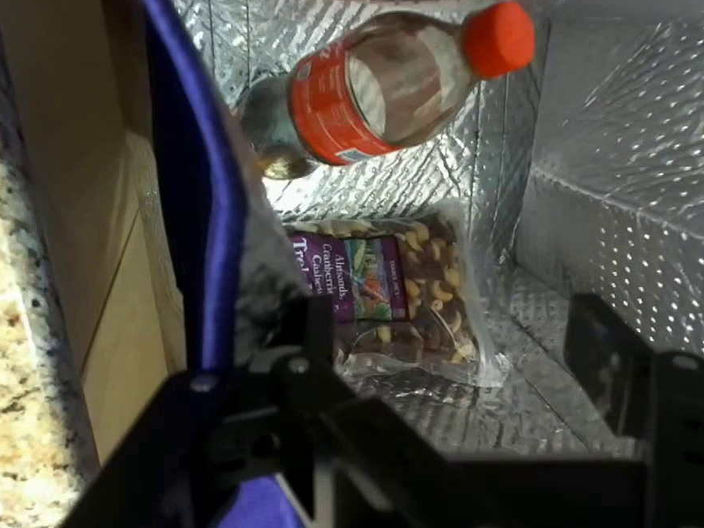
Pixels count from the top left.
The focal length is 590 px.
In this image, the depth of the trail mix packet at (393, 292) is roughly 43.6 centimetres.
Relative to the camera, the spot at (512, 212) sits at a depth of 51.3 centimetres.
The estimated depth of the spot at (590, 432) from the camera is 36.9 centimetres.
Relative to the camera, the spot at (430, 324) sits at a depth of 43.6 centimetres.
The 3D distance between the spot at (87, 405) and the spot at (317, 475) comes to 22.0 centimetres.
